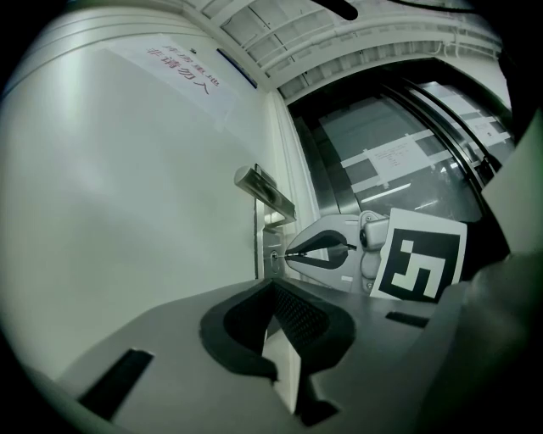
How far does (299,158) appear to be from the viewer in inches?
16.67

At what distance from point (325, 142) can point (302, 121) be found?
0.243 m

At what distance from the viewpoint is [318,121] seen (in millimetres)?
892

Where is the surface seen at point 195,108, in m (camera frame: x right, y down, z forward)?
(-0.130, -0.187, 0.162)

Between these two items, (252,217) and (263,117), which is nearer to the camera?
(252,217)

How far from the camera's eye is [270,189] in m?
0.149

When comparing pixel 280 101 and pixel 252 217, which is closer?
pixel 252 217

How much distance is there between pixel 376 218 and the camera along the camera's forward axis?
108 millimetres

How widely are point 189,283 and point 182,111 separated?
0.238 meters

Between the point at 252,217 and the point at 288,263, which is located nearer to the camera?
the point at 288,263

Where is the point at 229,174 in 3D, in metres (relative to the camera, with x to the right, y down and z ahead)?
(-0.067, -0.068, 0.197)

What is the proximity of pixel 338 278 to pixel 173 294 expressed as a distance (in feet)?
0.555

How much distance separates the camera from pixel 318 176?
603mm

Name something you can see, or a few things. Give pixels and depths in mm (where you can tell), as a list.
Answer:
- keyhole [272, 253]: 208 mm
- dark glass wall [399, 161]

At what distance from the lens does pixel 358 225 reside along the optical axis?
123mm

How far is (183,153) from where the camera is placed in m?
0.136

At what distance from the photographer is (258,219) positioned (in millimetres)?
216

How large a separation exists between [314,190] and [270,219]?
441 mm
